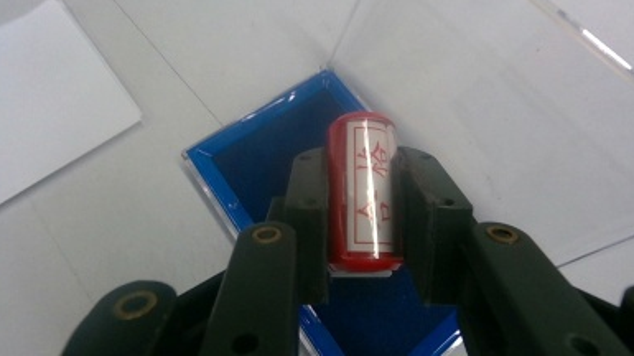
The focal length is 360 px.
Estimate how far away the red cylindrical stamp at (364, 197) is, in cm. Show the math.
True size: about 4.1 cm
Opposite edges: (363, 112), (365, 270)
Apparent size = sqrt((365 - 363)^2 + (270 - 112)^2) = 158 px
Distance = focal length * true size / apparent size = 360 * 4.1 / 158 = 9.3 cm
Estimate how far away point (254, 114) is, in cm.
17.2
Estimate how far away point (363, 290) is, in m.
0.15
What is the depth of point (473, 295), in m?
0.07
